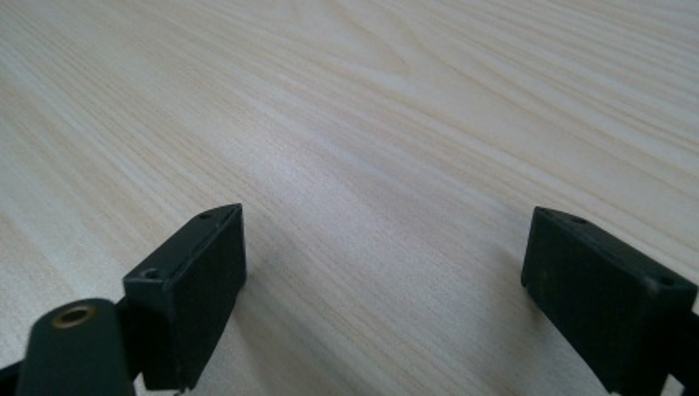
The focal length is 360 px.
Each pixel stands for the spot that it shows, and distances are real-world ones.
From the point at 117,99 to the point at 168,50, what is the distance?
0.101 feet

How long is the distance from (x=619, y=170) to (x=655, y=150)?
0.69 inches

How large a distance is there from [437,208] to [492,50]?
8.1 cm

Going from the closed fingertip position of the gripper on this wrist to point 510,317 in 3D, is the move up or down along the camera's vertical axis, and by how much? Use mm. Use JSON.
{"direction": "down", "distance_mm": 26}

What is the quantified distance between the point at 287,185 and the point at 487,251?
0.066 m

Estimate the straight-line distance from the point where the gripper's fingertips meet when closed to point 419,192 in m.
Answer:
0.017

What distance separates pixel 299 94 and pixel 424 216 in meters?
0.067

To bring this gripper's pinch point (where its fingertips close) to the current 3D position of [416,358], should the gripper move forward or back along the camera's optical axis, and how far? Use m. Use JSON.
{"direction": "back", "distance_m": 0.019}

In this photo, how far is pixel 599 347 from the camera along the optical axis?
2.70 inches

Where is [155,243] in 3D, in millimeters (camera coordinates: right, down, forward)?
(-59, 14, 109)

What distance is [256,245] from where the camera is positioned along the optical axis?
0.356 feet

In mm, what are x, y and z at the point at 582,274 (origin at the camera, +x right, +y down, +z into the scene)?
(48, 16, 72)

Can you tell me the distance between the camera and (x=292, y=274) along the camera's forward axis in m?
0.104

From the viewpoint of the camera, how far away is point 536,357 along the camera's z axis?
9.3cm

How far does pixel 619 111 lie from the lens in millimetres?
133

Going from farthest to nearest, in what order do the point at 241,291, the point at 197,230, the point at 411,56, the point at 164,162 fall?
the point at 411,56
the point at 164,162
the point at 241,291
the point at 197,230

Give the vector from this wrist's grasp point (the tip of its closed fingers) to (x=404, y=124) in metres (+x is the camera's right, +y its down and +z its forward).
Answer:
(0.011, -0.033, 0.018)

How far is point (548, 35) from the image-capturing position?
15.5 cm

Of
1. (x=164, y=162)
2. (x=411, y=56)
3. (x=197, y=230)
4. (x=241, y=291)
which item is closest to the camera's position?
(x=197, y=230)

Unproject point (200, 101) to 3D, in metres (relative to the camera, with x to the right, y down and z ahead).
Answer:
(-0.057, -0.037, 0.136)

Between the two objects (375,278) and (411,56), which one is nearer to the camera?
(375,278)

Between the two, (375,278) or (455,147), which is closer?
(375,278)

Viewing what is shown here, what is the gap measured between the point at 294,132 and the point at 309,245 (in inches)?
1.71

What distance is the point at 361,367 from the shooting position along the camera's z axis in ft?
0.301

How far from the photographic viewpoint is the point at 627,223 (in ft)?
0.365

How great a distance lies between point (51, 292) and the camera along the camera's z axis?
0.101 metres

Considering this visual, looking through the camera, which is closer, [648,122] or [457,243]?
[457,243]
